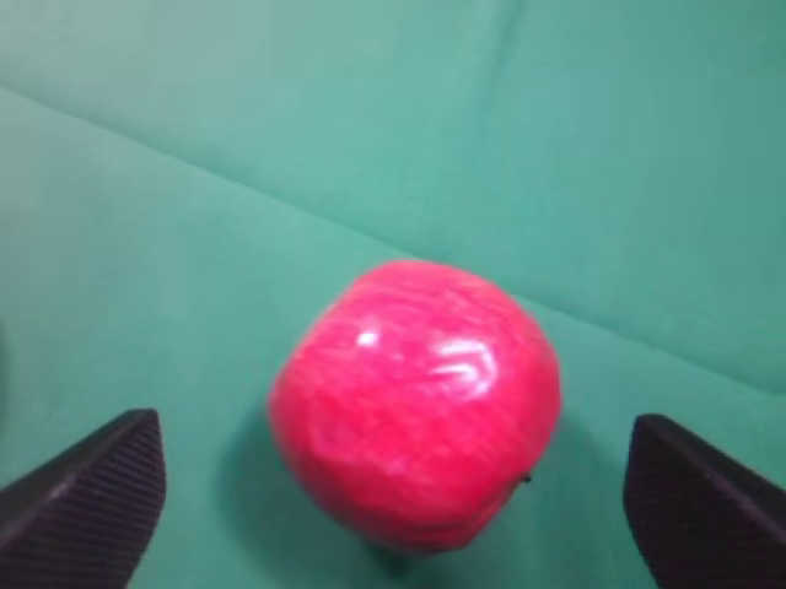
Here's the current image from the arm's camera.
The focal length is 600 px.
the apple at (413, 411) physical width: 63mm
